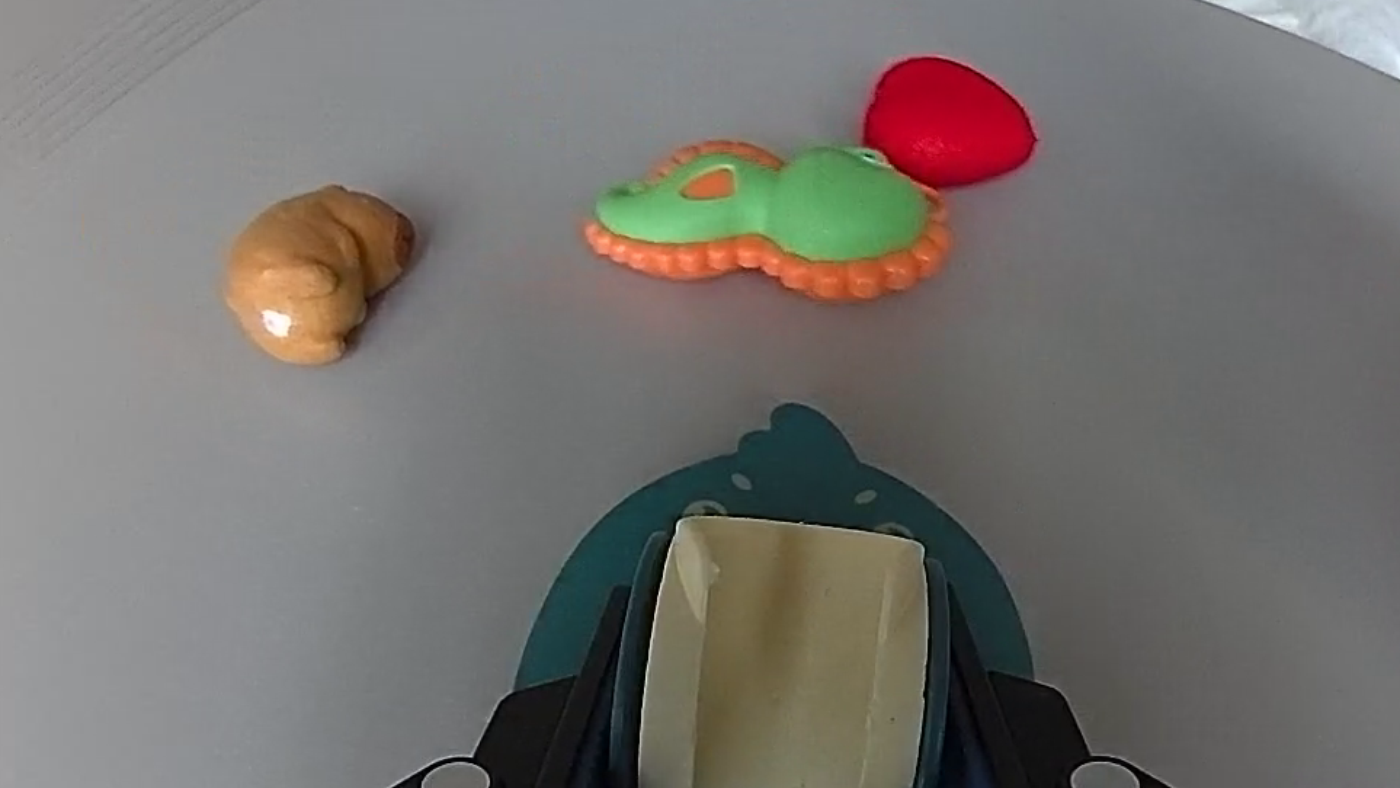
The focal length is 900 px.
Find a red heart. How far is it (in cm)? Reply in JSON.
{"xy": [939, 122], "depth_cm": 22.1}
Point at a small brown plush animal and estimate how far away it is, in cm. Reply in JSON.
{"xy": [310, 266], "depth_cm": 16.6}
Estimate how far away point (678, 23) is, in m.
0.291
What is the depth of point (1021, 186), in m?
0.238
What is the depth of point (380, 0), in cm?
30.7
